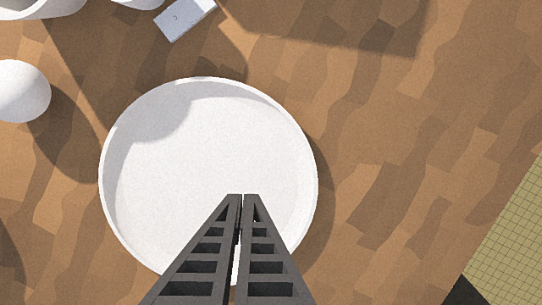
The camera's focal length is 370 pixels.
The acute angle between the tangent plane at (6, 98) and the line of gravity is 68°.
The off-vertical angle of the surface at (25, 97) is 40°.
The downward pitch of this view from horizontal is 77°.
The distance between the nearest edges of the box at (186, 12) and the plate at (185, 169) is 3.5 cm.
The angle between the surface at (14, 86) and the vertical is 54°.
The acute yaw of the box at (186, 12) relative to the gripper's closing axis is 38°.
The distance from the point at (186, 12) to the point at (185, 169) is 15.2 cm.
